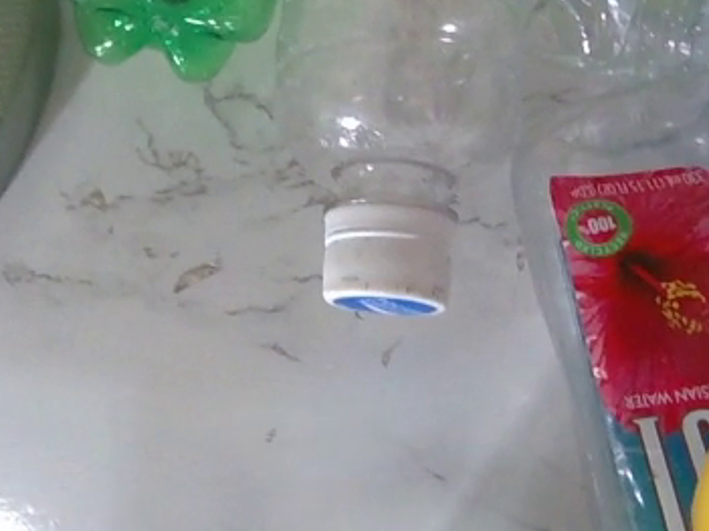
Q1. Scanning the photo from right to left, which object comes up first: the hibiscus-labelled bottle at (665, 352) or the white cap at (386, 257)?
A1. the hibiscus-labelled bottle

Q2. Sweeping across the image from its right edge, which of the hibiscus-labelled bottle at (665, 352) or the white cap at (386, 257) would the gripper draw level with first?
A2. the hibiscus-labelled bottle

